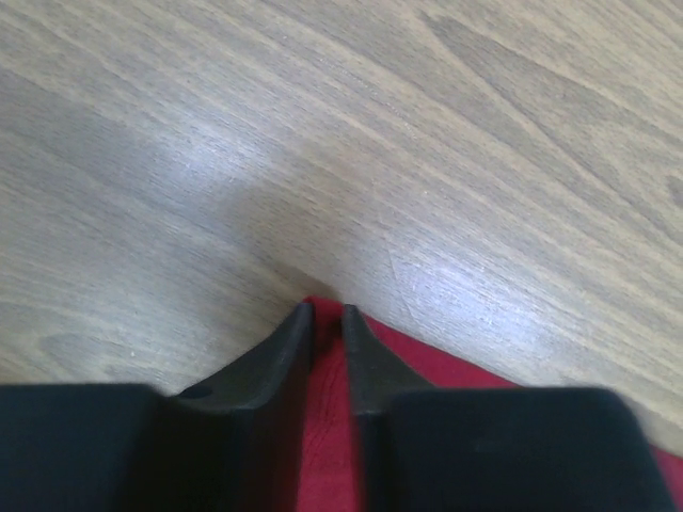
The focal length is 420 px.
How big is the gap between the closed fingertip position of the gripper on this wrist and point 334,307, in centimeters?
0.9

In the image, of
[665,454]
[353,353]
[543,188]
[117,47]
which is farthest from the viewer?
[665,454]

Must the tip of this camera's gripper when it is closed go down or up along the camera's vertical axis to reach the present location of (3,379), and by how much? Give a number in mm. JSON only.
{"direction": "down", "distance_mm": 23}

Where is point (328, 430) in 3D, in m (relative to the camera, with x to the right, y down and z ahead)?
(-0.006, 0.067, 0.164)

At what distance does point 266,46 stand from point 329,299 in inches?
3.63

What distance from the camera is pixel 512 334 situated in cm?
17.3

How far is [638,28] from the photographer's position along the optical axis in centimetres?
16.2

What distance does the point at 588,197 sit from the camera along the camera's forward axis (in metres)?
0.17

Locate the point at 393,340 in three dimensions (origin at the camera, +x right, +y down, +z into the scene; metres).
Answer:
(0.019, 0.031, 0.163)

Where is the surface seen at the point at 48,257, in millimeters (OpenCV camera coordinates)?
(-102, -1, 142)

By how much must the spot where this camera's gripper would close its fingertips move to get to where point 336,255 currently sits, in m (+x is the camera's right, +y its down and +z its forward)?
(0.004, -0.021, 0.008)

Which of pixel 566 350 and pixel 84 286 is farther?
pixel 566 350

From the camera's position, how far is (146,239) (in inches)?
5.76

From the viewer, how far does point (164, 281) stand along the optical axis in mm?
149

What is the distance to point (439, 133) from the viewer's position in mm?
156

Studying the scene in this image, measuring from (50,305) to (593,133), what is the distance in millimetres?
214

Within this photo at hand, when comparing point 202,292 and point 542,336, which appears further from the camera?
point 542,336

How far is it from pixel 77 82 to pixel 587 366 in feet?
0.74

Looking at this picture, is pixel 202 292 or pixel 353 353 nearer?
pixel 353 353

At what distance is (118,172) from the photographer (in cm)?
14.2

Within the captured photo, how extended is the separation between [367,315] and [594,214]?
4.03 inches

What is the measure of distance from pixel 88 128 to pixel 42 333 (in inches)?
2.88

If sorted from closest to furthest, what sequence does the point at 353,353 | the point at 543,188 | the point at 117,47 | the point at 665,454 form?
the point at 353,353, the point at 117,47, the point at 543,188, the point at 665,454

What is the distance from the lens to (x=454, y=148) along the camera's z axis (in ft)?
0.52

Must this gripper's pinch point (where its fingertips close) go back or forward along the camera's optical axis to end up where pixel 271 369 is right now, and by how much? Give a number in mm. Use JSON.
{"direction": "back", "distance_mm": 63}

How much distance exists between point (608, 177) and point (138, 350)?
0.642ft

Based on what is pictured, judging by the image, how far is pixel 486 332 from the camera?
0.560 feet
